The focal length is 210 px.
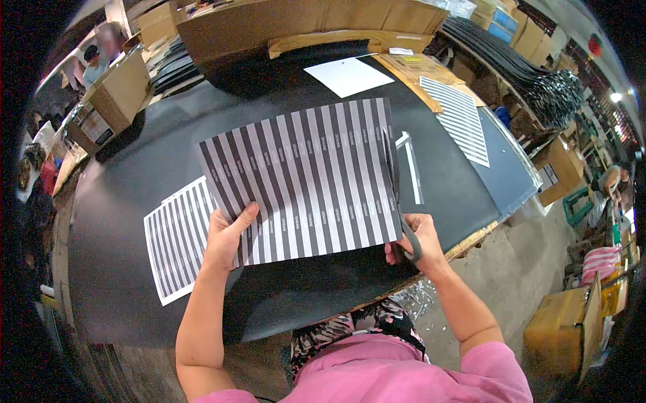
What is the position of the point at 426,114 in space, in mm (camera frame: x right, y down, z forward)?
(252, -233, 493)

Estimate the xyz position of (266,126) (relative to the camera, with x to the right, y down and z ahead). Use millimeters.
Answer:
(-80, -86, 224)

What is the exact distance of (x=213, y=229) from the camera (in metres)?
0.249

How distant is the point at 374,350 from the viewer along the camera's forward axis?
340 mm

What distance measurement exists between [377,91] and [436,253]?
0.464m

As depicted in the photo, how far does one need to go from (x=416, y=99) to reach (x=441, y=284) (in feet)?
1.621

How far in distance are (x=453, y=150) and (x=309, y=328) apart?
0.567 m

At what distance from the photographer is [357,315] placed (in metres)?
0.499

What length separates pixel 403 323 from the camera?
456 millimetres

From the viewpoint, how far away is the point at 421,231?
0.896 ft

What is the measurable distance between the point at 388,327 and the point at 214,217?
0.471m

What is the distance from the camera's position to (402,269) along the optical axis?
31.2cm

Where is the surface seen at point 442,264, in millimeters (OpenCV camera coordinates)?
(158, 96, 263)

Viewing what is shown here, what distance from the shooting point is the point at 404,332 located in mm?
430

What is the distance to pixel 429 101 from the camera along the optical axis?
0.512 meters

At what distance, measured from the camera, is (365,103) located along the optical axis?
0.799 feet

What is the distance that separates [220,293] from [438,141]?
1.793 feet
